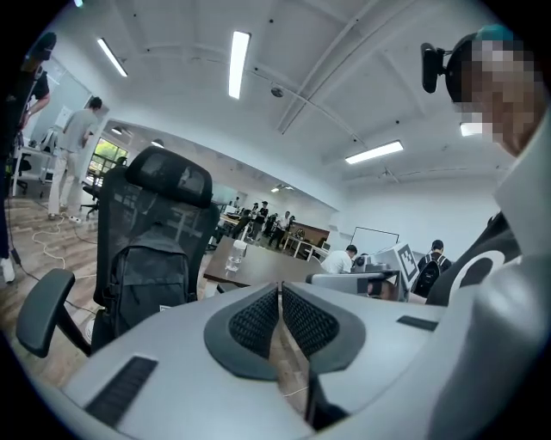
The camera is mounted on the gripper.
distance from camera to the surface at (174, 121)?
2.31 metres
In this image, is the surface at (212, 151) over 1 metre away from the camera? True or false?
true
the depth at the surface at (341, 130)?
2.38 metres
The surface at (238, 131) closer than 5 metres to the lens? True or false?
true
How far away from the viewer does the surface at (318, 252) sit?
3.83 metres
How far off is the surface at (306, 246) from whoever took this picture?
4.75 metres
